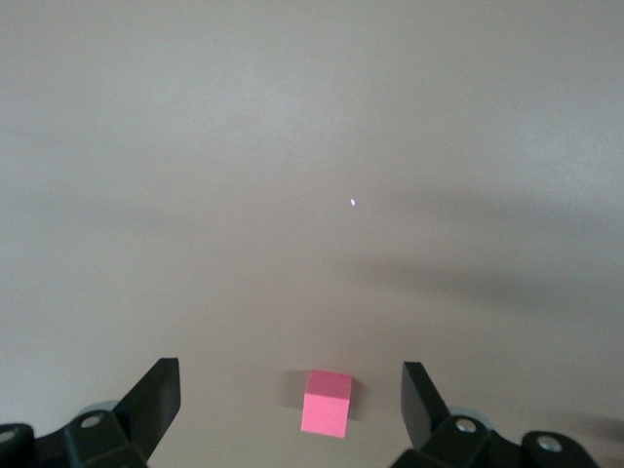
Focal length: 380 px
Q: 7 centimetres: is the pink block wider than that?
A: no
